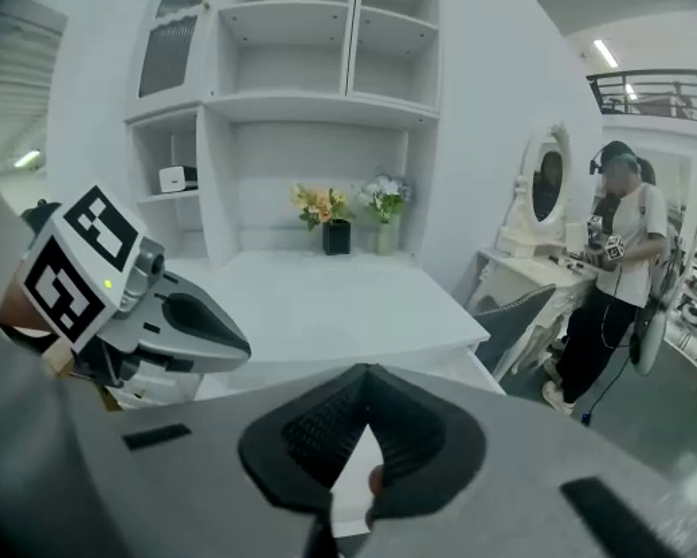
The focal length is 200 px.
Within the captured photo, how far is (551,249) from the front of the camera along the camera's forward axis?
0.919 meters

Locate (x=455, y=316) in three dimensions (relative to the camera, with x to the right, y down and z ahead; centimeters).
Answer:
(26.4, 9.7, 45.9)

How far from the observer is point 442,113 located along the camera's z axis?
47.0 centimetres

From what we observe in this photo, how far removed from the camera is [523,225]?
92.7 cm

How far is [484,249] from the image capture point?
0.999m

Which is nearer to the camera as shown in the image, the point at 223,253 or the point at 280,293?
the point at 280,293

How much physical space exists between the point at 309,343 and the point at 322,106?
0.648m

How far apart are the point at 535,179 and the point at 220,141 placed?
1.603 metres

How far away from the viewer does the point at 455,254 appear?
3.277ft

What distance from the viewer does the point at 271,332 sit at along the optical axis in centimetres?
39.9

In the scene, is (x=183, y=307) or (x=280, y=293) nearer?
(x=183, y=307)

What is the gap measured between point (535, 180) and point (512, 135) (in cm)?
36.0

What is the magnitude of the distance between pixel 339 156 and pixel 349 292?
0.548m

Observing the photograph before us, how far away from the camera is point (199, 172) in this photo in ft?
1.574

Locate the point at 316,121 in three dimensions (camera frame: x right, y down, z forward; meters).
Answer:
(-0.136, -0.595, 0.649)

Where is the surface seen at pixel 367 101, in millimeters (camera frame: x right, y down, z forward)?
(41, -490, 444)

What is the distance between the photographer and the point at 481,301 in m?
1.034

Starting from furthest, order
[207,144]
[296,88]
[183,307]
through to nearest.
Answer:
[296,88] > [207,144] > [183,307]

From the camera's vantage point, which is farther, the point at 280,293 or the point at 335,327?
the point at 280,293

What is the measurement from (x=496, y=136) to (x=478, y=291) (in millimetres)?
853

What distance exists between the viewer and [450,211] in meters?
0.879

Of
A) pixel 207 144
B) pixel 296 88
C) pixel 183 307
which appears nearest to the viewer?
pixel 183 307

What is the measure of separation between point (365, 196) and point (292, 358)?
51.5cm
